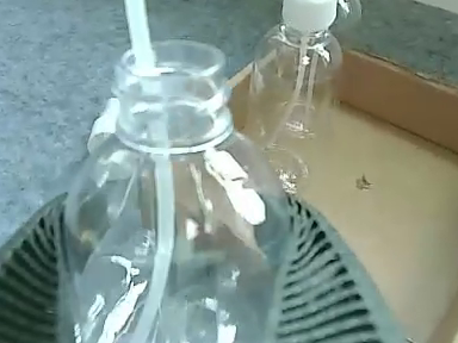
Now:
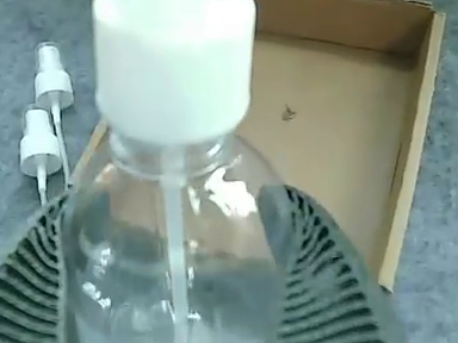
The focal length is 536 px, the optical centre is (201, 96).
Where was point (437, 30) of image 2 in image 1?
out of view
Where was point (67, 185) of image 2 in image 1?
hidden
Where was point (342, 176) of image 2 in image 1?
[409, 258]
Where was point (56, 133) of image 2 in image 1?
hidden
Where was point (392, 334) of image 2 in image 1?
on the gripper
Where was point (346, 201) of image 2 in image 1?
[409, 283]
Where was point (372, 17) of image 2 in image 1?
out of view
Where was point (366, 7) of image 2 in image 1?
out of view
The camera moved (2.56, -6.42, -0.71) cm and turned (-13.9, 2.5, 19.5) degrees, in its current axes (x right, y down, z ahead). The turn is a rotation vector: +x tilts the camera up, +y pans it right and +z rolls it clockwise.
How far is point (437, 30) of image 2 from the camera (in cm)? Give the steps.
In image 1: out of view, so can't triangulate
Depth ≈ 27.7 cm
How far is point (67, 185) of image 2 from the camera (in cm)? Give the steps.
In image 1: hidden, so can't triangulate
Depth ≈ 30.4 cm
